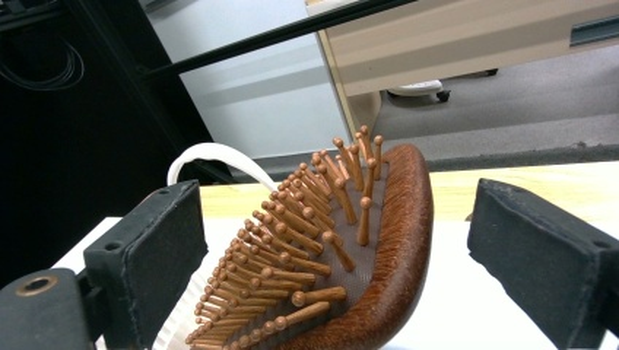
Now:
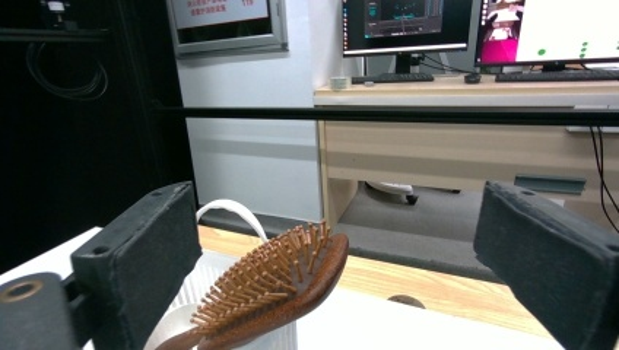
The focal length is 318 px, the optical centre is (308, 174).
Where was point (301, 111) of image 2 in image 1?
[296, 26]
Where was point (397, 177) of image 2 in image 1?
[423, 74]
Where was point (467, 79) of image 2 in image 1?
out of view
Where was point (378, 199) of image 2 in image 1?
[406, 105]
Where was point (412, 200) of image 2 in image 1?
[444, 97]
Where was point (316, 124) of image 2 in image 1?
[317, 39]
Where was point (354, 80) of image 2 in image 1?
out of view
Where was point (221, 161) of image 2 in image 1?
[230, 111]
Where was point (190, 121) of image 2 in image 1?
[185, 78]
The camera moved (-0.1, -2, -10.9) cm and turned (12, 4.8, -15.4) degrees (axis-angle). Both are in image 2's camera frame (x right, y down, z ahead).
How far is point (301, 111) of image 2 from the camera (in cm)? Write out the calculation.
In image 1: (296, 26)
Lens distortion: small
With the camera's turn undone = (296, 26) rotated by (-12, -4.8, 15.4) degrees = (300, 98)
Parallax in y = 98 − 111 = -13 px
Pixels from centre = 98 − 174 = -76 px
Depth = (focal length × move down − pixels from centre × move ahead) ÷ parallax = (318 × (-2) − (-76) × (-10.9)) ÷ (-13) = (-636 − 828.4) ÷ (-13) = -1464.4 ÷ (-13) = 112.6 cm
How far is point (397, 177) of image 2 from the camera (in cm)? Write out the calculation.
In image 1: (423, 74)
Lens distortion: small
With the camera's turn undone = (423, 74) rotated by (-12, -4.8, 15.4) degrees = (403, 173)
Parallax in x = 403 − 397 = 6 px, too small to triangulate
Depth ≈ 140.8 cm
